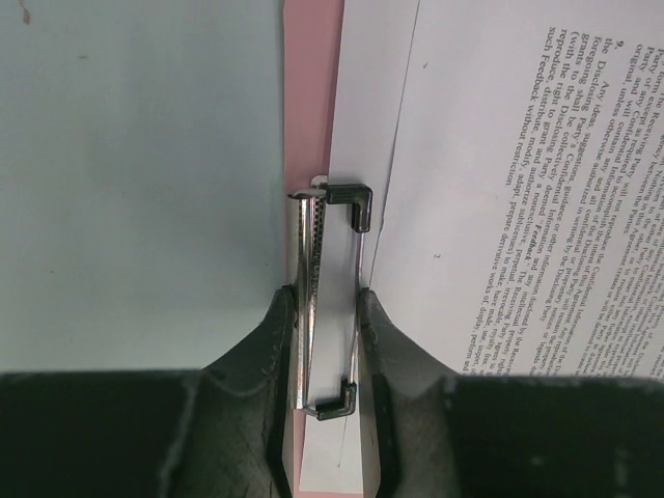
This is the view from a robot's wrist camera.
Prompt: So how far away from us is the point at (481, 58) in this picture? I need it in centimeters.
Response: approximately 13.1 cm

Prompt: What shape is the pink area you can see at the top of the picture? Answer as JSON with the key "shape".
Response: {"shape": "long narrow strip"}

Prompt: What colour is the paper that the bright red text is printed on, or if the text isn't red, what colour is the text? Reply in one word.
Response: Black

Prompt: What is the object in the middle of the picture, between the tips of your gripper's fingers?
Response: It is a silver metal clip with black corner pieces.

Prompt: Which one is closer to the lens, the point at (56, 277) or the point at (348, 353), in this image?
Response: the point at (56, 277)

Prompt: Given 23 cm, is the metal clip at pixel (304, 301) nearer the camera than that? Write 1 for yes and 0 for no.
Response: 1

